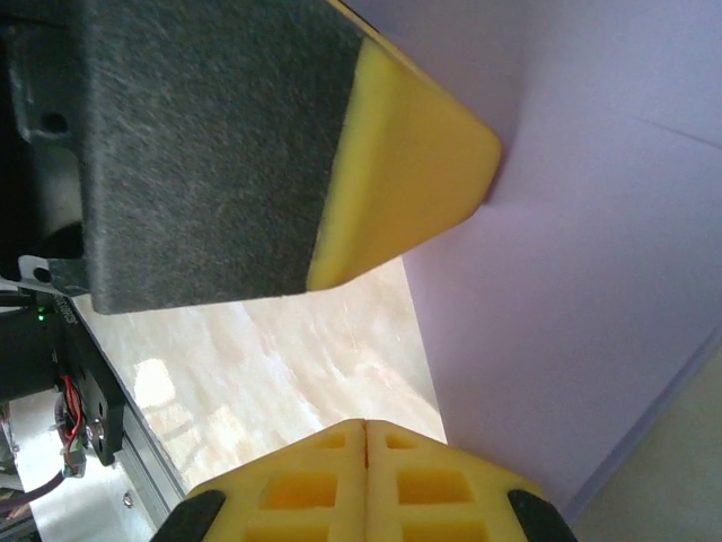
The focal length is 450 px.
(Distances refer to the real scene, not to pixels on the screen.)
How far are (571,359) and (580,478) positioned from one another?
23mm

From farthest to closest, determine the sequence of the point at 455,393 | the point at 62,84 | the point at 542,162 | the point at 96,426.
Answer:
1. the point at 96,426
2. the point at 455,393
3. the point at 542,162
4. the point at 62,84

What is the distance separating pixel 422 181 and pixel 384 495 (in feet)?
0.151

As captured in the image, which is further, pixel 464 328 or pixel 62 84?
pixel 464 328

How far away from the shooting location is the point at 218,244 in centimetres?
6.2

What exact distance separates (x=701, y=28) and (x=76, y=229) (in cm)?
9.9

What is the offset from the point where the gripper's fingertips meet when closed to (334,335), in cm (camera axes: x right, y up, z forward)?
(-0.8, 1.8, 3.2)

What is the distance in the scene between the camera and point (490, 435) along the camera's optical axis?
0.095 metres

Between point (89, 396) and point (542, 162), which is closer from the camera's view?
point (542, 162)

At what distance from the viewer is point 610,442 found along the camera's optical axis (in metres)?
0.078

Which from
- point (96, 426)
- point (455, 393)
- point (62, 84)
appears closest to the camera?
point (62, 84)

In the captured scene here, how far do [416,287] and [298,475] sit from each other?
0.049 metres

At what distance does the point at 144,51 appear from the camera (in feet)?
0.160

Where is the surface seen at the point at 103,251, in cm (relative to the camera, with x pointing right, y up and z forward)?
(-3.6, 0.3, 6.2)

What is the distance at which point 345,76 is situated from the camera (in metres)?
0.051

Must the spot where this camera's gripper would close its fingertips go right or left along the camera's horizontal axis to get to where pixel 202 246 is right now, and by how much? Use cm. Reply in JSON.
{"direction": "left", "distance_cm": 2.3}

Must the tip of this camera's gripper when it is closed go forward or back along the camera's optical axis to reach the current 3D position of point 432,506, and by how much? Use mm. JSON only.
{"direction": "back", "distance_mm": 33}

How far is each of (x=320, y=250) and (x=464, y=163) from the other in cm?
2.8

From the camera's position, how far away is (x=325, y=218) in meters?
0.061

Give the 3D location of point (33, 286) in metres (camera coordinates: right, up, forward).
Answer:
(-0.054, -0.002, 0.073)

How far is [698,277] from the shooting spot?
0.065 metres

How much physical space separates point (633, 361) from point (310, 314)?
0.083 meters

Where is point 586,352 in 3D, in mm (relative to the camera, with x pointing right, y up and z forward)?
(40, -14, 79)

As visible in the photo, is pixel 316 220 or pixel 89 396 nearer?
pixel 316 220

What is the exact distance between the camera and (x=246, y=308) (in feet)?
0.507

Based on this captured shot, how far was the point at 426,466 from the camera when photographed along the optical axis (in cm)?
7.1

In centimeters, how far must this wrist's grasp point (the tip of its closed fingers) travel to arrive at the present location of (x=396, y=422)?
2.2
